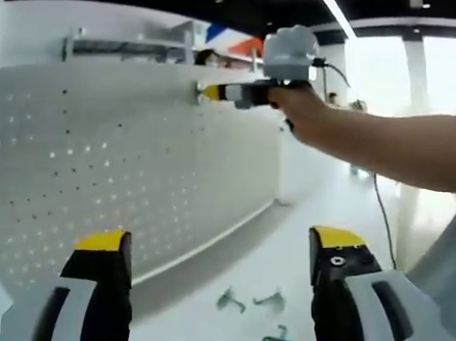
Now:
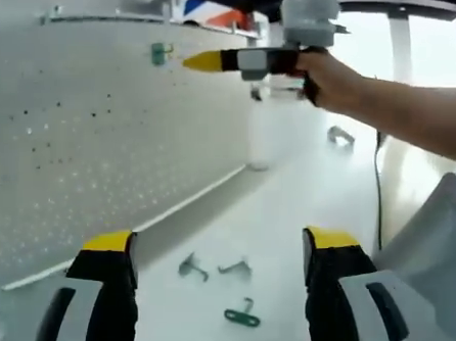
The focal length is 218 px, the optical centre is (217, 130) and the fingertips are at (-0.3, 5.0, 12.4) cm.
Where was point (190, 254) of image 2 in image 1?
[228, 288]
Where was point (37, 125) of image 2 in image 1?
[61, 149]
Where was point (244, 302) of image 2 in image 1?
[279, 330]
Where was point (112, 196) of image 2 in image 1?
[137, 224]
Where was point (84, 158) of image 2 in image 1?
[109, 185]
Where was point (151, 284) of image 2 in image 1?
[191, 314]
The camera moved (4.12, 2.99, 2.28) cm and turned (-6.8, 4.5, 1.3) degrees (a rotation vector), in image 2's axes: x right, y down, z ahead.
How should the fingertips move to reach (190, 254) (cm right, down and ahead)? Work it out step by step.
In image 1: (228, 288)
Lens distortion: too large to triangulate
Depth ≈ 30.0 cm
Right of the camera ≈ -4.2 cm
Down from the camera ≈ 19.5 cm
Offset = (right, down, depth) - fingertips = (-4.2, 19.5, 30.0) - (-0.3, 5.0, 12.4) = (-3.9, 14.5, 17.6) cm
Between the fingers? no
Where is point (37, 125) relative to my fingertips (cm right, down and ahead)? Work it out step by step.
In image 1: (61, 149)
Lens distortion: too large to triangulate
Depth ≈ 21.5 cm
Right of the camera ≈ -23.8 cm
Down from the camera ≈ -0.7 cm
Offset = (right, down, depth) - fingertips = (-23.8, -0.7, 21.5) - (-0.3, 5.0, 12.4) = (-23.5, -5.7, 9.1) cm
Between the fingers? no
